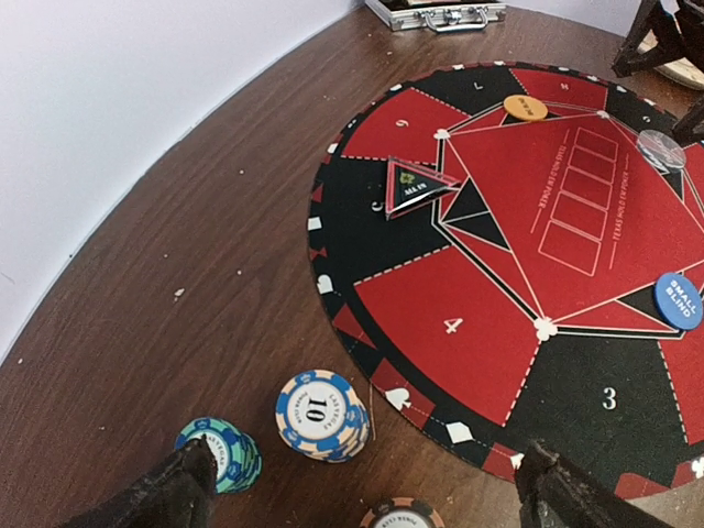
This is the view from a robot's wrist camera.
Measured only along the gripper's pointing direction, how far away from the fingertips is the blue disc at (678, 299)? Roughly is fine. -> 0.12 m
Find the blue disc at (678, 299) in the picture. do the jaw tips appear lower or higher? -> Lower
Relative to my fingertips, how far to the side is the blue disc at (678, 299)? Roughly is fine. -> Right by 0.23 m
